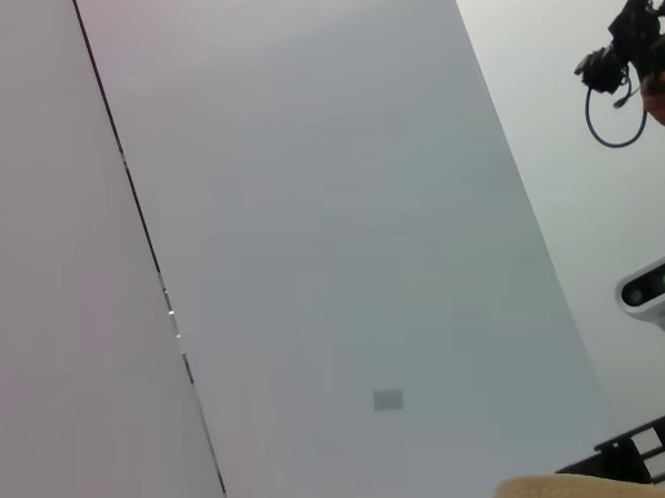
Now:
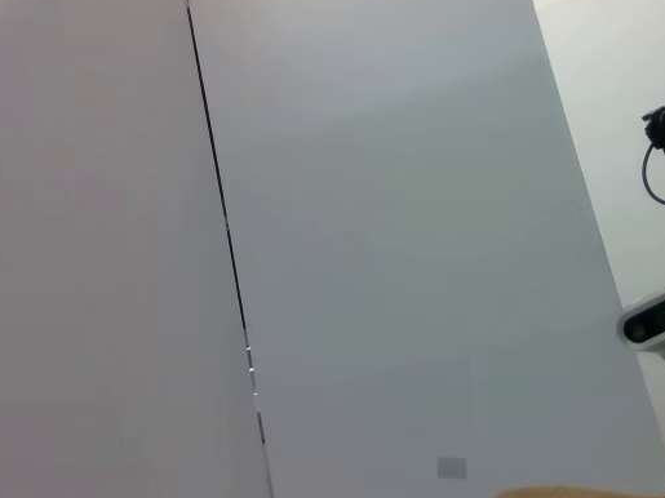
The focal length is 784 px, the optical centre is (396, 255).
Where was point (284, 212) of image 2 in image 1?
[187, 148]
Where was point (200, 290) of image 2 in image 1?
[107, 239]
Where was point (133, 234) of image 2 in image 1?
[25, 186]
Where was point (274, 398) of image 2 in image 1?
[198, 340]
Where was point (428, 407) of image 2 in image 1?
[356, 333]
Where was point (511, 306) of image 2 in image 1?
[430, 226]
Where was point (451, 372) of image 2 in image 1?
[376, 296]
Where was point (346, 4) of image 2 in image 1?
out of view
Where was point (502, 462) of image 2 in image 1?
[433, 378]
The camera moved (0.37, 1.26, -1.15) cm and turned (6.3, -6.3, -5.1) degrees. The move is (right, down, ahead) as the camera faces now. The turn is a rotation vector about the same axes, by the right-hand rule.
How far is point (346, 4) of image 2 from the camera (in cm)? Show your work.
Match in image 1: out of view, so can't triangulate
Estimated depth ≈ 90.0 cm
